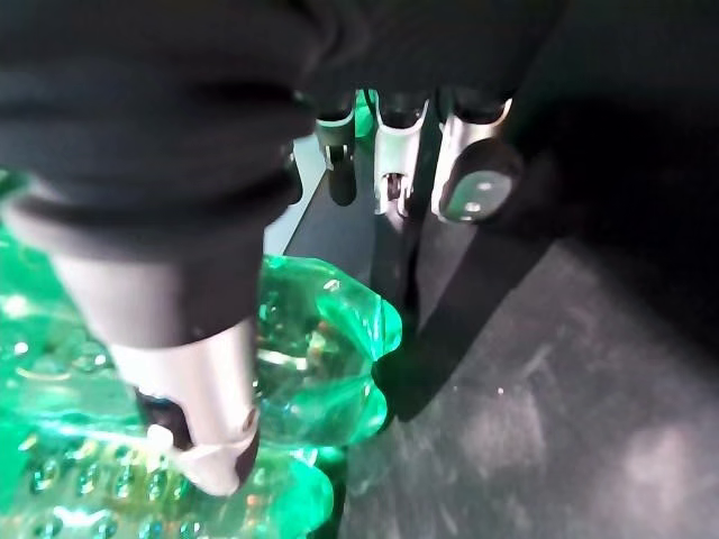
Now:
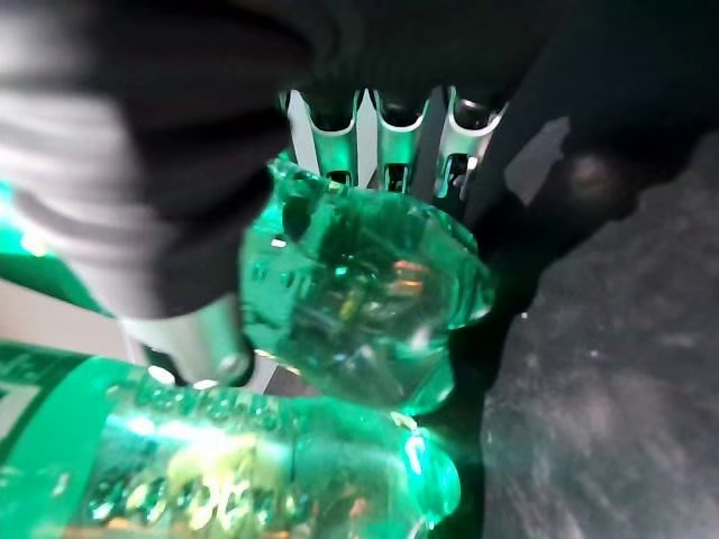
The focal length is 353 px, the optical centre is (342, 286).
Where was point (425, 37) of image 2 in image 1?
on the gripper
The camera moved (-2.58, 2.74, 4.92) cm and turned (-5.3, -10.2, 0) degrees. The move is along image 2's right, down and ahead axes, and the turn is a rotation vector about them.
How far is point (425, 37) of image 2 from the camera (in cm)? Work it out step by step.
Match in image 1: it moves with the camera, so can't triangulate
Depth ≈ 6.0 cm
